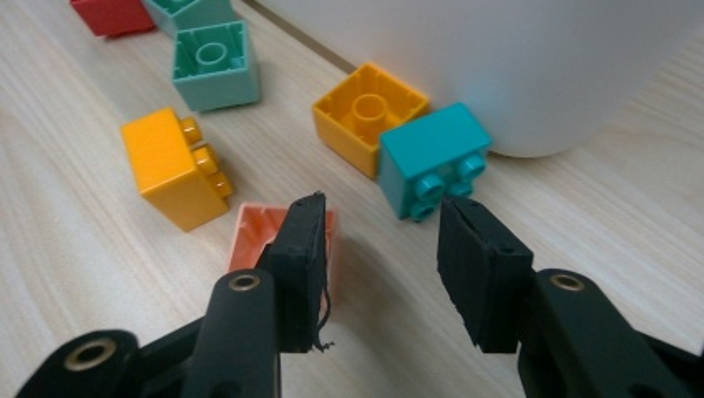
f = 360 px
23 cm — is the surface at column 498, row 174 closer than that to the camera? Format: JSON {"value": true}
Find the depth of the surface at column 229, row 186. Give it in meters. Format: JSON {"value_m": 0.137}
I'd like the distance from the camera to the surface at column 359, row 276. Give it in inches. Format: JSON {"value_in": 5.0}
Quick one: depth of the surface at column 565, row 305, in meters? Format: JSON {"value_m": 0.060}
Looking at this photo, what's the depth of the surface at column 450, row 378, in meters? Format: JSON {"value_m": 0.111}
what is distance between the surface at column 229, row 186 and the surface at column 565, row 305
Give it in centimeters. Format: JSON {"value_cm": 11.5}
